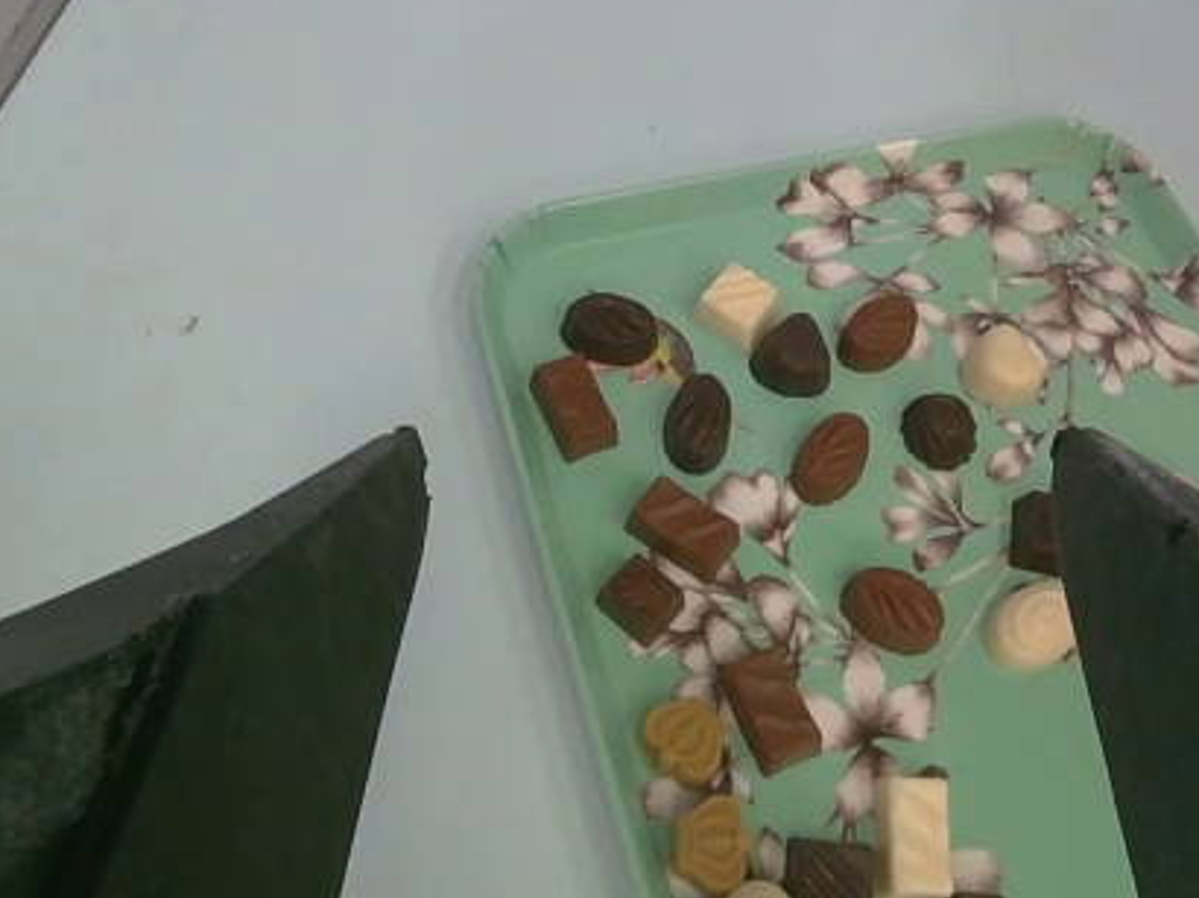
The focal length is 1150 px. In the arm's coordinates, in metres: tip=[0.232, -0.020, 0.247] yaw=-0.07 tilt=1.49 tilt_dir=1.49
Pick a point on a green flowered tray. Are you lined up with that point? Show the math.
Green flowered tray: at (1042, 226)
Spot straight below the gripper: (625, 815)
Offset right in the picture ≈ 0.168 m
Offset up in the picture ≈ 0.247 m
Picture right, in the arm's axes = (cos(yaw), sin(yaw)) = (cos(-0.07), sin(-0.07)) = (0.998, -0.070)
Picture up, in the arm's axes = (-sin(yaw), cos(yaw)) = (0.070, 0.998)
Move = offset right × picture right + offset up × picture up = 0.168 × (0.998, -0.070) + 0.247 × (0.070, 0.998) = (0.185, 0.235) m
New position = tip + move = (0.232, -0.020) + (0.185, 0.235) = (0.417, 0.215) m
Distance to move = √(0.185² + 0.235²) = 0.299 m
Lined up (within 0.02 m)? 0.299 ≥ 0.02, so no
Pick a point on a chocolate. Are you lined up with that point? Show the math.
Chocolate: at (671, 519)
Spot straight below the gripper: (625, 815)
Offset right in the picture ≈ 0.010 m
Offset up in the picture ≈ 0.093 m
Picture right, in the arm's axes = (cos(yaw), sin(yaw)) = (cos(-0.07), sin(-0.07)) = (0.998, -0.070)
Picture up, in the arm's axes = (-sin(yaw), cos(yaw)) = (0.070, 0.998)
Move = offset right × picture right + offset up × picture up = 0.010 × (0.998, -0.070) + 0.093 × (0.070, 0.998) = (0.016, 0.092) m
New position = tip + move = (0.232, -0.020) + (0.016, 0.092) = (0.248, 0.072) m
Distance to move = √(0.016² + 0.092²) = 0.093 m
Lined up (within 0.02 m)? 0.093 ≥ 0.02, so no
